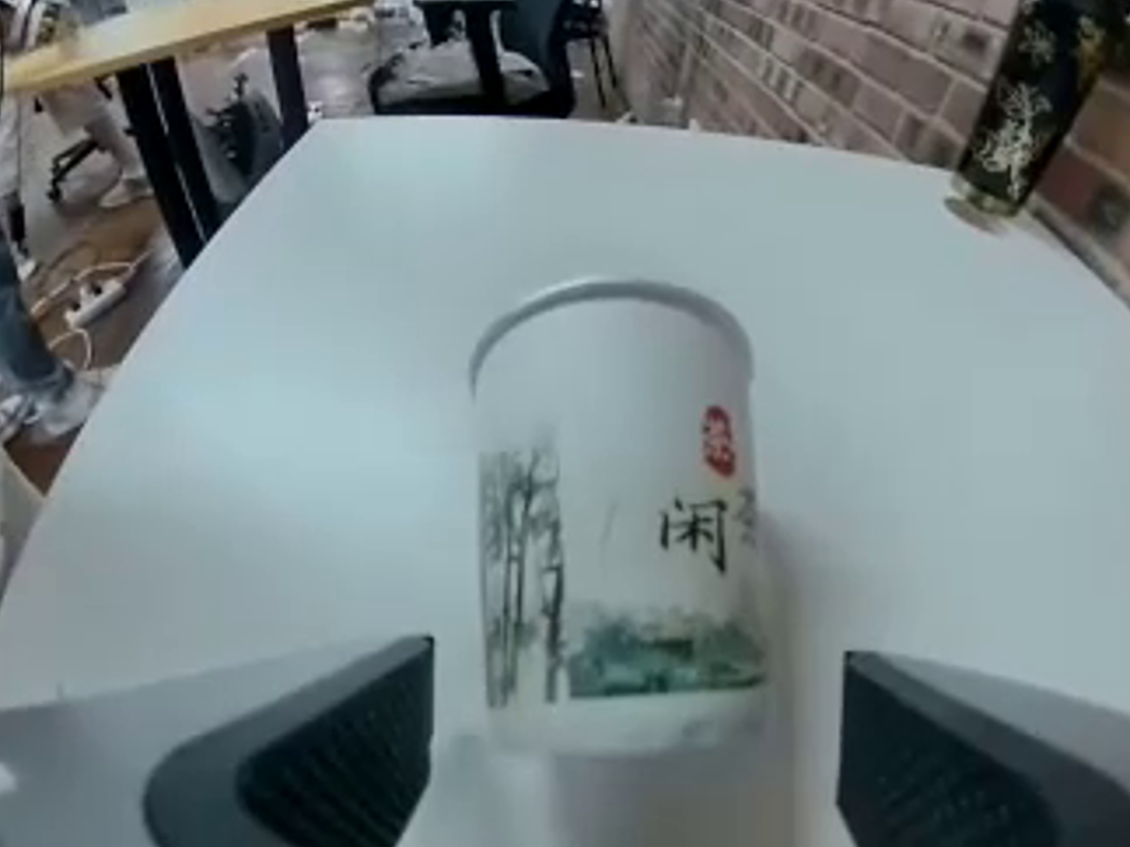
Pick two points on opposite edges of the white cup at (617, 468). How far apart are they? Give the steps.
Actual span ≈ 8.1 cm
Endpoints: (609, 280), (630, 742)
Span in pixels = √((630 − 609)² + (742 − 280)²) = 462 px
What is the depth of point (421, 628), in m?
0.127
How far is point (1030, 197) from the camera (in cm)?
40.8
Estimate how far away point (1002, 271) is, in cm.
31.5
